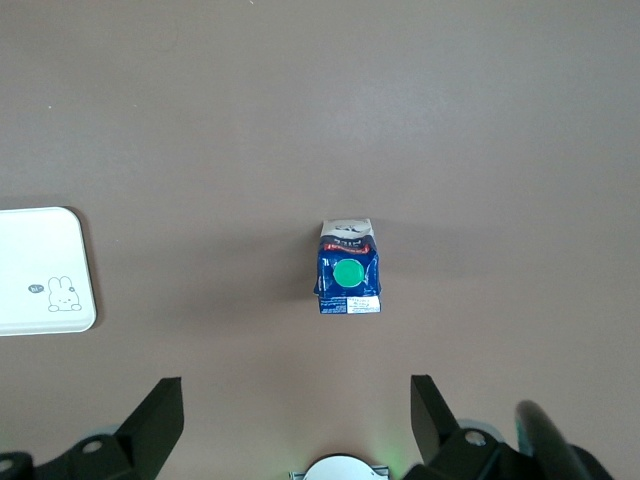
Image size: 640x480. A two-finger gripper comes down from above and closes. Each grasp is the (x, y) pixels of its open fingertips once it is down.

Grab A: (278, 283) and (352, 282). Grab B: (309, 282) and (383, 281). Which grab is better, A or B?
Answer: B

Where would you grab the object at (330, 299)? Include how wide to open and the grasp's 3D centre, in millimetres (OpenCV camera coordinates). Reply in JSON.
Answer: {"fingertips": [[310, 273], [385, 274]], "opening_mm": 90, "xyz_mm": [31, 39, 466]}

